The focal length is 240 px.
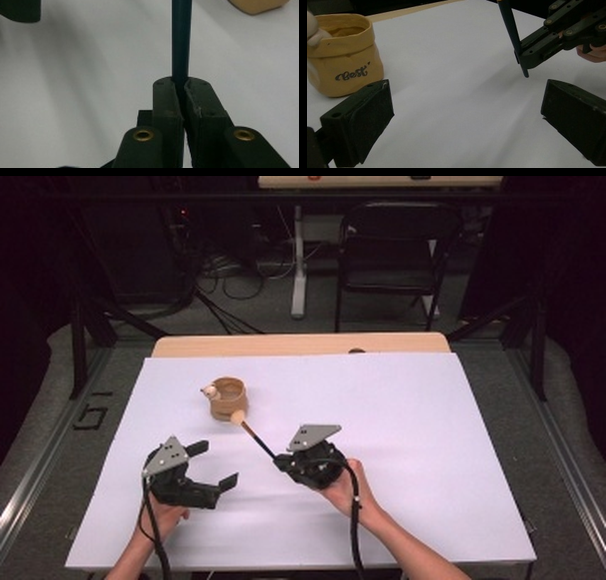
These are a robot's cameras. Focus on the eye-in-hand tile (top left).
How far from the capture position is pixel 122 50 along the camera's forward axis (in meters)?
0.22

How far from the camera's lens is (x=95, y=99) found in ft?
0.64

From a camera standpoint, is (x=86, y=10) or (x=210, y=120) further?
(x=86, y=10)

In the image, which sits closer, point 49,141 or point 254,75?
point 49,141

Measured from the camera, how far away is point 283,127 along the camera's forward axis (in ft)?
0.57

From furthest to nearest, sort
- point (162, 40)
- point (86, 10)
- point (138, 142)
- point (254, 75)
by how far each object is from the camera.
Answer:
point (86, 10) > point (162, 40) > point (254, 75) > point (138, 142)

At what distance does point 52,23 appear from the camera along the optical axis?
0.25 m

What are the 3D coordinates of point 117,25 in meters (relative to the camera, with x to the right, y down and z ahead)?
(-0.032, -0.059, 0.244)

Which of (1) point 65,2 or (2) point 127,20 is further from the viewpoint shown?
(1) point 65,2

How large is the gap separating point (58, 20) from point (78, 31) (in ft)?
0.10

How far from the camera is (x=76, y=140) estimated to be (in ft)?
0.57

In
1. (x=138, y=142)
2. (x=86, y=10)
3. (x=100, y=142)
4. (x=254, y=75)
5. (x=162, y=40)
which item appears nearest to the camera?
(x=138, y=142)

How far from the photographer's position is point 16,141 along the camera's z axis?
0.18 meters

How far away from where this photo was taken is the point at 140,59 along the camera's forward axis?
0.22 metres

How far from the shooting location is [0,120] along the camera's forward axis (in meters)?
0.19

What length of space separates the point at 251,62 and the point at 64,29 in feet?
0.59

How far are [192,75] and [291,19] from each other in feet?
0.42

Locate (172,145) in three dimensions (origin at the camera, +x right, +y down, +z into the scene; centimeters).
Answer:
(0.7, 1.9, 7.4)

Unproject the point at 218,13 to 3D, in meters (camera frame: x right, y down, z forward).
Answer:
(0.071, -0.073, 0.249)

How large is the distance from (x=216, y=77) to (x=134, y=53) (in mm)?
76

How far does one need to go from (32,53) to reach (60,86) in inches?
1.96

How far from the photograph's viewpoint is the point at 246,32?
0.759ft

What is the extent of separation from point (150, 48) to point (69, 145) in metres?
0.11
